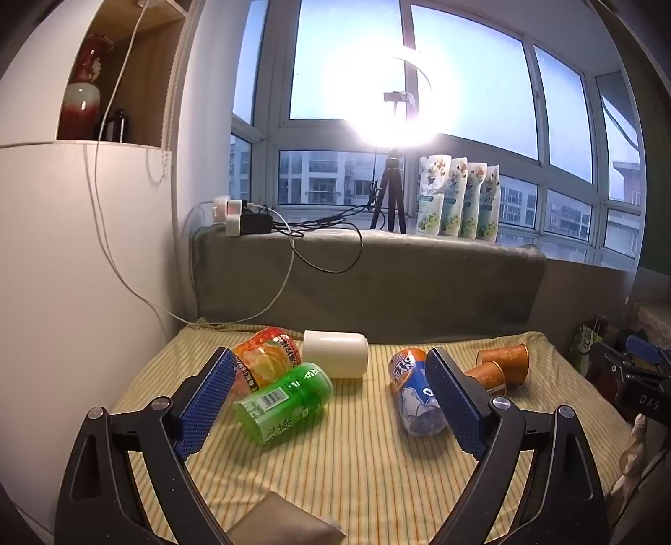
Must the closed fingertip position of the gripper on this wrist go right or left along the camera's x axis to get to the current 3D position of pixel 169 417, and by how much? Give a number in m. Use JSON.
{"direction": "left", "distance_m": 0.051}

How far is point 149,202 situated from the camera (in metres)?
0.397

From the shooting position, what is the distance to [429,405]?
25.3cm

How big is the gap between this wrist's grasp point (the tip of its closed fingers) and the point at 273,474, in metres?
0.204

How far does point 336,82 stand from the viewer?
1.014 m

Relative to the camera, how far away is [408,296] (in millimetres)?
508

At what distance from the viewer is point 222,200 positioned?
478mm

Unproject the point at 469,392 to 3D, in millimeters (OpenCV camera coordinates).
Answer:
(47, 39, 72)

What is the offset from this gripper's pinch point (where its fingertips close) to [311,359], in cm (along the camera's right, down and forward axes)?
(-2.7, 8.0, 22.2)

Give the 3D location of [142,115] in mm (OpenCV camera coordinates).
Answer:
(-430, -374, 381)

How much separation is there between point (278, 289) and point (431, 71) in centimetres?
138.8

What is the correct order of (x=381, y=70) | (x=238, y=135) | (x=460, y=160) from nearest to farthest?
1. (x=460, y=160)
2. (x=238, y=135)
3. (x=381, y=70)

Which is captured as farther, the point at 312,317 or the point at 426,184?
the point at 426,184

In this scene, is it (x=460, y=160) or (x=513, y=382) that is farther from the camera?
(x=460, y=160)

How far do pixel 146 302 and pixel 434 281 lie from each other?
1.919 feet

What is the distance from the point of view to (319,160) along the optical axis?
118.4 cm

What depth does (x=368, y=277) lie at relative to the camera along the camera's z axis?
0.500 m

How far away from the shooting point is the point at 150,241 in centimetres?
41.9

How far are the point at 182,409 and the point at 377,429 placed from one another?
0.287m

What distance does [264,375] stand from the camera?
0.308 metres

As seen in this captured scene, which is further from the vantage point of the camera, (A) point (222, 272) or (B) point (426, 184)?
(B) point (426, 184)

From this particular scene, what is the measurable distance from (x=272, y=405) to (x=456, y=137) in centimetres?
139.4

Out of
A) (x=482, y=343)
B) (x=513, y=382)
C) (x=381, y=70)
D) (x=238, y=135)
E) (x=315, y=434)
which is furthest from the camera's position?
(x=381, y=70)

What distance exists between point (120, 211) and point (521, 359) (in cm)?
70.1

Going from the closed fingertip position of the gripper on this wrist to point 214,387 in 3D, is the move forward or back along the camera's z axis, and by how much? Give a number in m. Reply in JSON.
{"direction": "back", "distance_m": 0.043}

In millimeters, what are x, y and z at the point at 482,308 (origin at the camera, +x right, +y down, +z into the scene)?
(345, 68, 513)

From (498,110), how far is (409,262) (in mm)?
1347
